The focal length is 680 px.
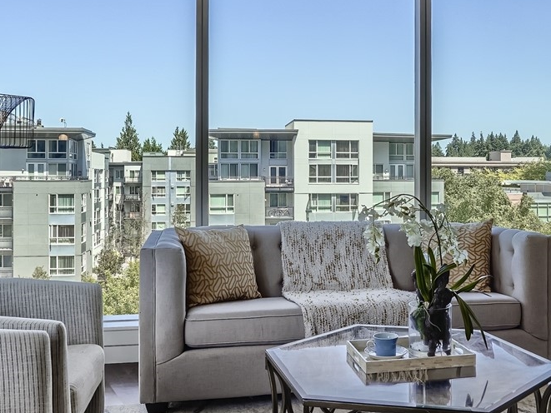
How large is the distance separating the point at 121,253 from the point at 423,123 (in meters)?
2.15

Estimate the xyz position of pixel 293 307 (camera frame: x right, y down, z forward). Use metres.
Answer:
(0.10, 0.49, 3.37)

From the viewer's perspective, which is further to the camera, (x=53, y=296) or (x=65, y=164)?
(x=65, y=164)

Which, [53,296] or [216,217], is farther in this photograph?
[216,217]

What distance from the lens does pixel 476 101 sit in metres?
4.60

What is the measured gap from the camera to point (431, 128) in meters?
4.52

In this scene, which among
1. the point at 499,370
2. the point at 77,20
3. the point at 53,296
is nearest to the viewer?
the point at 499,370

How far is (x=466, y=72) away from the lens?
4.59 metres

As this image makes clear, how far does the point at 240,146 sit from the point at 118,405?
174 centimetres

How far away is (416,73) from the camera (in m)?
4.53

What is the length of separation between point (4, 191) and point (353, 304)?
219cm

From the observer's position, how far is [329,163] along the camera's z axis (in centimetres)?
447

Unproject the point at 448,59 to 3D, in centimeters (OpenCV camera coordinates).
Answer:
(121, -102, 456)

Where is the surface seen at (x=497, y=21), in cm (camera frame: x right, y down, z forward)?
(158, -132, 463)

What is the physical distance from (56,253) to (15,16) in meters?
1.44

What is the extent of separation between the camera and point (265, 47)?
435 centimetres

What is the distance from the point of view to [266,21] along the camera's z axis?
4350 millimetres

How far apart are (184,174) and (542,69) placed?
2.63 meters

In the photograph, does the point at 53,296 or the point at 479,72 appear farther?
the point at 479,72

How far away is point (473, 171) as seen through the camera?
4.60 metres

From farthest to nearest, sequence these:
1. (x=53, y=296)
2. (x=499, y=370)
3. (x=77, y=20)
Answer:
1. (x=77, y=20)
2. (x=53, y=296)
3. (x=499, y=370)

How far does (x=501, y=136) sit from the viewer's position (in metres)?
4.63

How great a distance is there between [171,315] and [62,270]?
128cm
